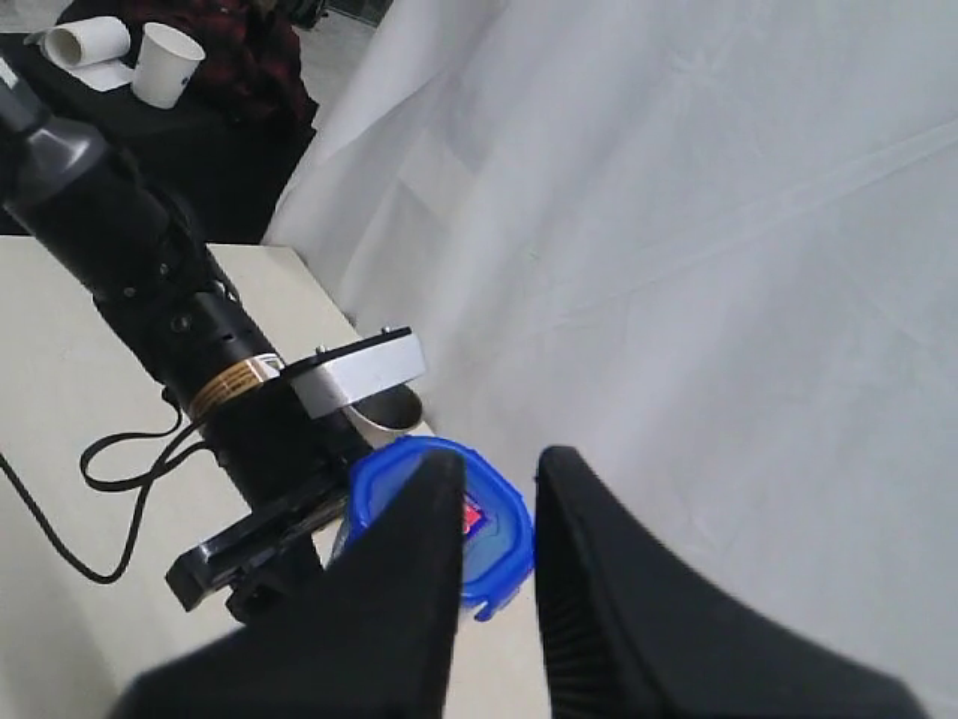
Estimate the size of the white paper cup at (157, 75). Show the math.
Physical size ≈ 10.1 cm
Edges: (145, 100), (179, 32)
Apparent size = √((179 - 145)² + (100 - 32)²) = 76 px
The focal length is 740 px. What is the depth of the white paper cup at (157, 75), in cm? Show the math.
Distance = focal length · physical size / apparent size = 740 · 10.1 / 76 = 98.3 cm
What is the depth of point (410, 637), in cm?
6.3
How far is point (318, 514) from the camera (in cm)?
35.2
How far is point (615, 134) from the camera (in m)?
0.764
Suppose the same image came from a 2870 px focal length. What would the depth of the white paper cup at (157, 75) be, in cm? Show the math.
Distance = focal length · physical size / apparent size = 2870 · 10.1 / 76 = 381.4 cm
